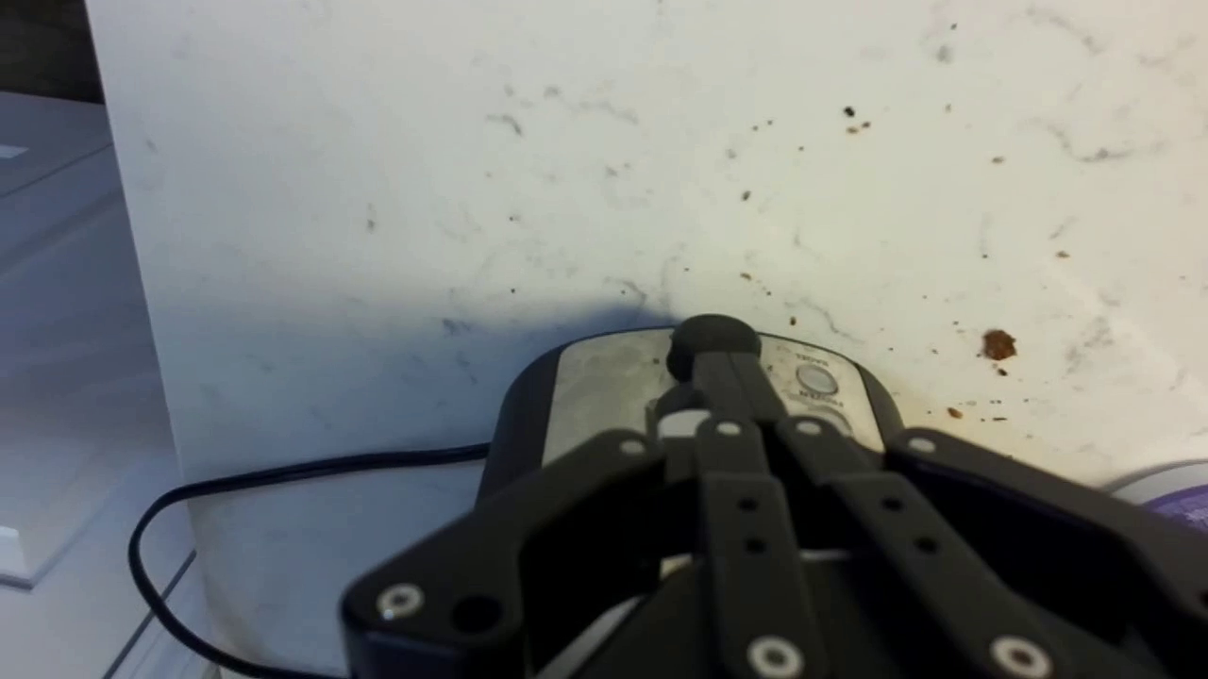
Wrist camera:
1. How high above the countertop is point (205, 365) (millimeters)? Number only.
0
